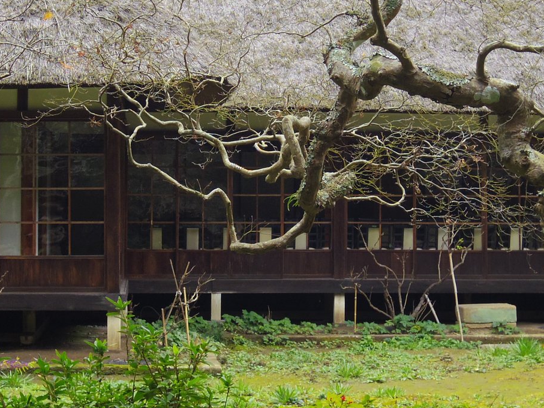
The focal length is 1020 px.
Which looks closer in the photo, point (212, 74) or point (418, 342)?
point (212, 74)

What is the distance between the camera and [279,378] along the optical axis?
10.6m

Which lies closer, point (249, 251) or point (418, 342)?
point (249, 251)

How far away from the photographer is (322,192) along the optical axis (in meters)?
5.70

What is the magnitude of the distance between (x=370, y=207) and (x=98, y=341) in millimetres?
10014

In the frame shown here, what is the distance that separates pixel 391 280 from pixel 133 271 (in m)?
3.46

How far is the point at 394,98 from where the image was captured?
40.6ft

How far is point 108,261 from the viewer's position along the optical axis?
37.1 ft

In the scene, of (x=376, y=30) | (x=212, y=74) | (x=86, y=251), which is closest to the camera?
(x=376, y=30)

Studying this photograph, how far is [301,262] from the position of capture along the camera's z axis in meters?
13.5

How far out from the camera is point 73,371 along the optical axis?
437cm

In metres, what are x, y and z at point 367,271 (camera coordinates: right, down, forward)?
(1.26, 0.89, 13.73)

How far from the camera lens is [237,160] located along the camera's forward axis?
13856mm

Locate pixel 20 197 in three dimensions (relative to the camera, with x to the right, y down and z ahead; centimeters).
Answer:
(-292, -7, 1162)

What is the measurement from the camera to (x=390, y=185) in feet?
44.8

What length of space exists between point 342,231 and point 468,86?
27.3ft

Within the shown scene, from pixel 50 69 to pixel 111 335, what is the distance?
10.1 feet

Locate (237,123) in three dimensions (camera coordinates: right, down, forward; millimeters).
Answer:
(-356, -817, 10339)

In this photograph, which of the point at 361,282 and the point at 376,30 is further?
the point at 361,282

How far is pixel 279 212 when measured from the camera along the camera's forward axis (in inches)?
537

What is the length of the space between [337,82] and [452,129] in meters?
7.28

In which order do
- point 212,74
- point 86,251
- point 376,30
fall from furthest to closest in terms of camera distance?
point 86,251 → point 212,74 → point 376,30

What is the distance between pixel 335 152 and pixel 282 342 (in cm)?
251
